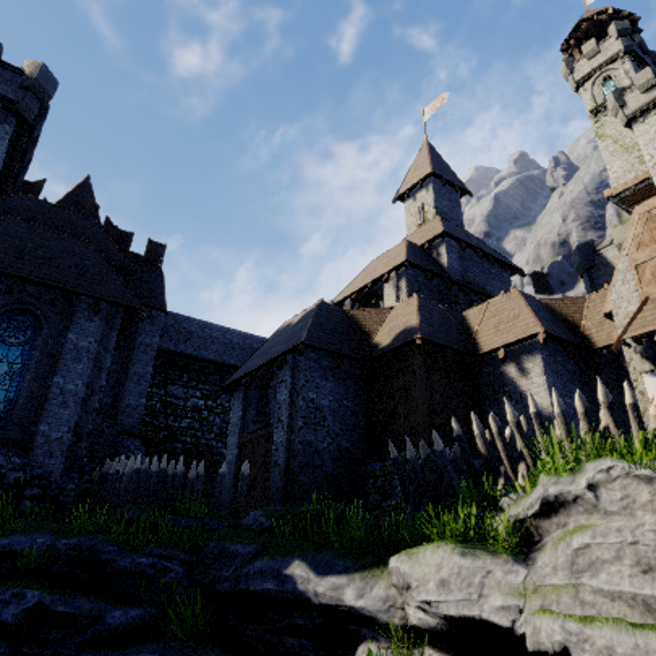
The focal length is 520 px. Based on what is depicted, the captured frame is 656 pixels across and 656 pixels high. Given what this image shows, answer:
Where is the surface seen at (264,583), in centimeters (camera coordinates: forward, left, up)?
(1118, 121, -496)

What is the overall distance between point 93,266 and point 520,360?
16313 mm

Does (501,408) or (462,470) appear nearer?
(462,470)

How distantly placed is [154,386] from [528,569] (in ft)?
89.4

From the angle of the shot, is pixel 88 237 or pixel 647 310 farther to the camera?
pixel 88 237

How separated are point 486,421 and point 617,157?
34.4m

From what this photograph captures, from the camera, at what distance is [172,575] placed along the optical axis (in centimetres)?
1239

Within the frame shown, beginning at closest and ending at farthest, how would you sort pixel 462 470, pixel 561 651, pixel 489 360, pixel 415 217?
pixel 561 651, pixel 462 470, pixel 489 360, pixel 415 217

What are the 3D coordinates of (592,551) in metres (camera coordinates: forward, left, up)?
(7.68, -3.75, -3.09)

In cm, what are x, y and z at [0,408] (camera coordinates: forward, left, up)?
(1678, 992, -232)

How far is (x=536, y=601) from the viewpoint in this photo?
7.92 meters

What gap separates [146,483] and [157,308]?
38.1ft

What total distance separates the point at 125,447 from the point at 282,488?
8.73m

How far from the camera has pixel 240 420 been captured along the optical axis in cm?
2247

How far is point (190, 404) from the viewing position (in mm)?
33168

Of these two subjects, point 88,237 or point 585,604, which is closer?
point 585,604

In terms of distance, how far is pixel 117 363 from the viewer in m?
24.8

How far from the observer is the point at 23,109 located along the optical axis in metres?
24.9

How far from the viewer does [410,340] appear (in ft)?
61.8

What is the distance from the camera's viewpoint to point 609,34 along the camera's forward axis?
44.5m

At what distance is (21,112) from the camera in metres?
24.9

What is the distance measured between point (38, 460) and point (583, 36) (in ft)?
193

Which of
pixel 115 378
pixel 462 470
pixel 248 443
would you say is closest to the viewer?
pixel 462 470
